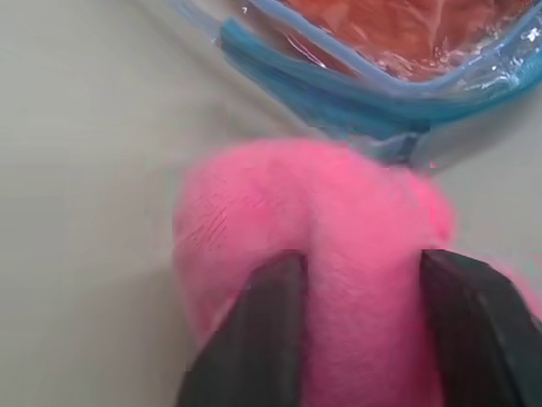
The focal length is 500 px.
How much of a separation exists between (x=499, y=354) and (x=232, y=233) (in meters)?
0.06

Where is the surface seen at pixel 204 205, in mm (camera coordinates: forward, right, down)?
(106, -14, 1)

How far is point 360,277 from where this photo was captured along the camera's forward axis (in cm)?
8.8

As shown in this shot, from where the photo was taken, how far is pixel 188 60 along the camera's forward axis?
21.1 centimetres

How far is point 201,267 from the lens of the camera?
0.10 meters

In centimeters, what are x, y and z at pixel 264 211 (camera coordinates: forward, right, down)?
(10.2, -0.1, 0.2)

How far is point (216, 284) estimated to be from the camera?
101 millimetres

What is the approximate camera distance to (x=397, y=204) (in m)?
0.10

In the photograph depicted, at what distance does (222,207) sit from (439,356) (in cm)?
5.1

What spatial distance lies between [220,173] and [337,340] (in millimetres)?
46

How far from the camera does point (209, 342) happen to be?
7.0 cm

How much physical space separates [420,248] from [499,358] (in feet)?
0.12

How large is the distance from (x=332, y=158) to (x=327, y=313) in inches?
1.44

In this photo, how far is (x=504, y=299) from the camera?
0.228ft

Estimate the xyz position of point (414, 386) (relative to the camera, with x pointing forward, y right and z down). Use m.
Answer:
(0.085, 0.025, 0.032)

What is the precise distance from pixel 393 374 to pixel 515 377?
0.089ft

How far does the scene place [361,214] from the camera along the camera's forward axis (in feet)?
0.32

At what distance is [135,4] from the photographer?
22.5 centimetres
